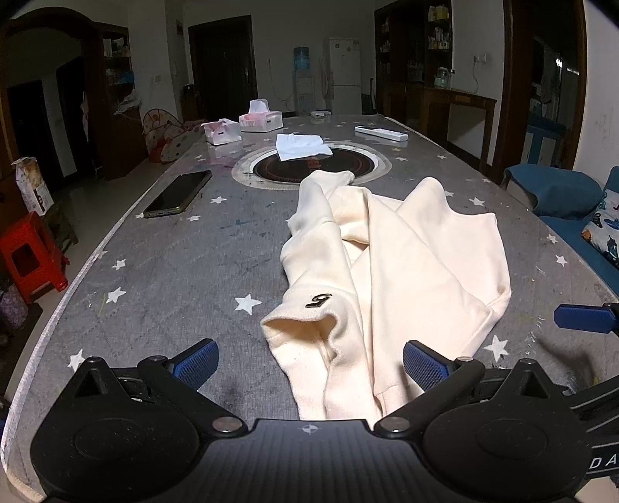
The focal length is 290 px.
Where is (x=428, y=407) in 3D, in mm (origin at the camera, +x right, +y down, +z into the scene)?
(31, 35, 65)

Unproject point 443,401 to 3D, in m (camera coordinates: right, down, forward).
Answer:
(0.036, 0.035, 0.067)

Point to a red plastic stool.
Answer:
[31, 255]

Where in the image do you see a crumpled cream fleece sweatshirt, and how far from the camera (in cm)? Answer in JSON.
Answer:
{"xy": [391, 271], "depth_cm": 23.9}

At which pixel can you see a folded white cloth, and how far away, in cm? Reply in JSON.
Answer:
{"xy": [302, 145], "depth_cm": 62.4}

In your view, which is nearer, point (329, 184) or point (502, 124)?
point (329, 184)

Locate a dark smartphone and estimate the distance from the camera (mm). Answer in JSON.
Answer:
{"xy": [178, 193], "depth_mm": 440}

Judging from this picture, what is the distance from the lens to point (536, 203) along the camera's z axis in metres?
0.880

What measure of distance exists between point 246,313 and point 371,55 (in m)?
5.144

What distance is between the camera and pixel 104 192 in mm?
2557

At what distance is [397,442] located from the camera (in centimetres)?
5.4

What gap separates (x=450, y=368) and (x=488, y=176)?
271.3cm

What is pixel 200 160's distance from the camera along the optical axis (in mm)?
626

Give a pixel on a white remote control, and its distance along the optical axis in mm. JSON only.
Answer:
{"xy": [381, 133], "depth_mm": 682}

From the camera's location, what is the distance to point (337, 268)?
219 mm

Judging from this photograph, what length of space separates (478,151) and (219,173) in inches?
103.05

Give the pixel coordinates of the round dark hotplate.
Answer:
(312, 166)

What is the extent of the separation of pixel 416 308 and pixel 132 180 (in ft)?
11.186

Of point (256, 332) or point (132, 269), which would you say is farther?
point (132, 269)

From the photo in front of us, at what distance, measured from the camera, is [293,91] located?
405.1 cm

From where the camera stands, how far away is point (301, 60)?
368.9 centimetres

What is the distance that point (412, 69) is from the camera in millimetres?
3273

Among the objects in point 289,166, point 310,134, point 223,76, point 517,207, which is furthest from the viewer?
point 223,76
